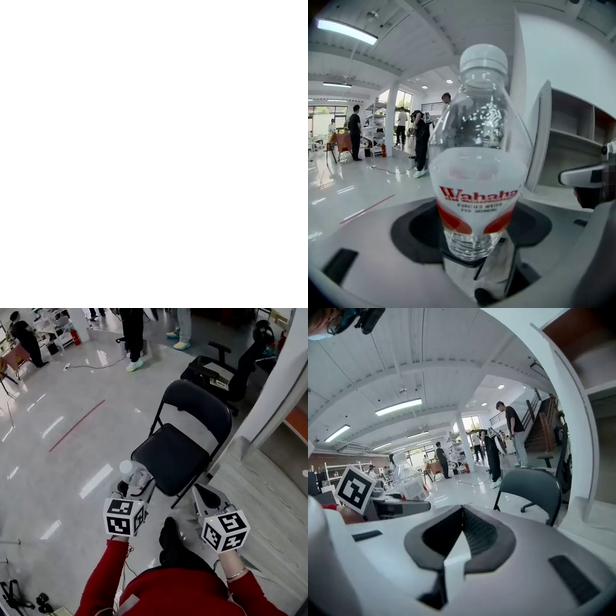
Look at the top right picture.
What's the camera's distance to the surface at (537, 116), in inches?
Estimated at 15.6 in.

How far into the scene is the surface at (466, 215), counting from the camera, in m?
Estimated at 0.047 m.

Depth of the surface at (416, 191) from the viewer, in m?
Depth: 1.380 m.

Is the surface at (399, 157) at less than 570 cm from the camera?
yep

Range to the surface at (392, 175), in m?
About 1.681 m.

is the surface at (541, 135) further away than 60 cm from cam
nope

